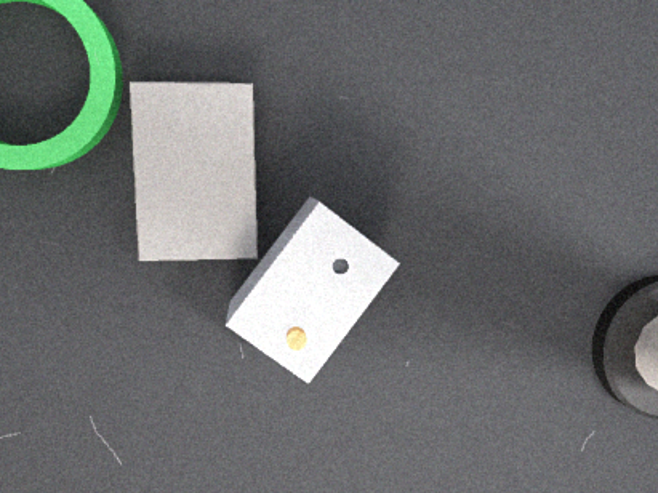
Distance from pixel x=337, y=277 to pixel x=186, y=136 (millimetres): 112 millimeters
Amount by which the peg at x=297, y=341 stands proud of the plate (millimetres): 10 millimeters
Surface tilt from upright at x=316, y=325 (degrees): 90°
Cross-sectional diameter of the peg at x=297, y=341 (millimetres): 10 millimeters
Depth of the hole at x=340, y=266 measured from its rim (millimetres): 15 millimeters
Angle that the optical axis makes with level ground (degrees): 82°
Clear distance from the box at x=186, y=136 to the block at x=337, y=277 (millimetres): 4 millimeters
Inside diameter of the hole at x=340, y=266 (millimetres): 8 millimeters
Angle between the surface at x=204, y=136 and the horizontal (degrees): 0°
